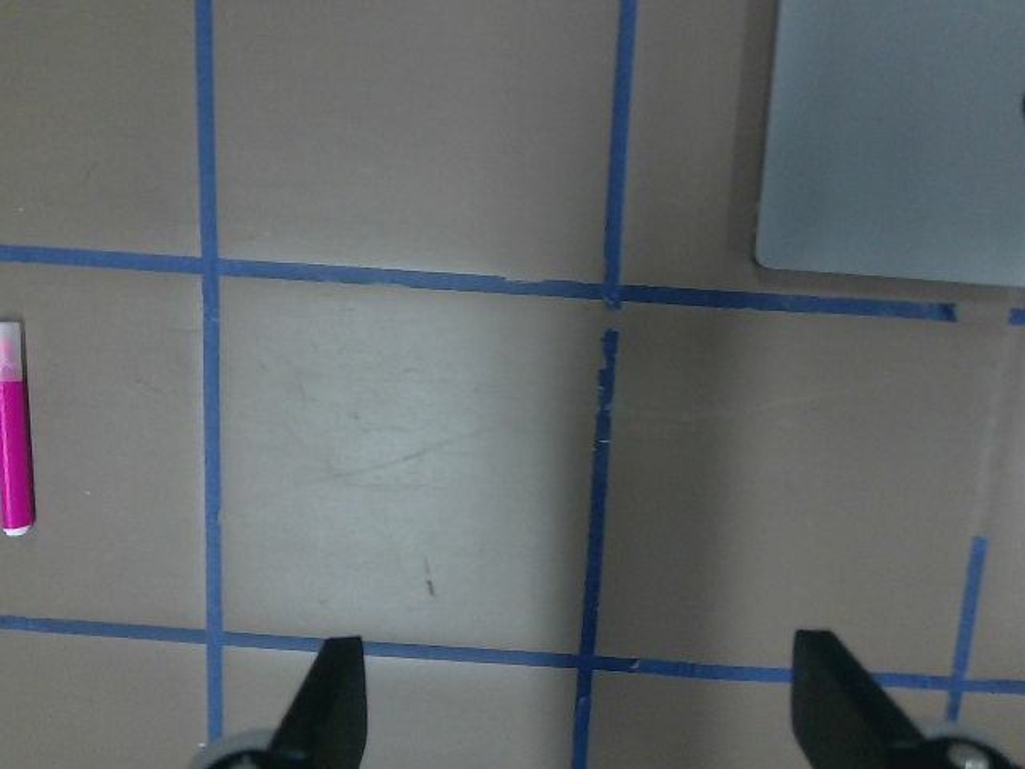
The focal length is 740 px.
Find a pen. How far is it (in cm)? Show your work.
Pixel: (13, 426)
Opposite edges: (17, 321), (17, 535)
Size in the image = 535 - 321 = 214 px
Real size: about 13.5 cm
Depth = focal length * real size / size in the image = 740 * 13.5 / 214 = 46.7 cm
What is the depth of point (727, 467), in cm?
46.2
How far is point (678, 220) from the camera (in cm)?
43.6
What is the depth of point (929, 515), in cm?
46.6
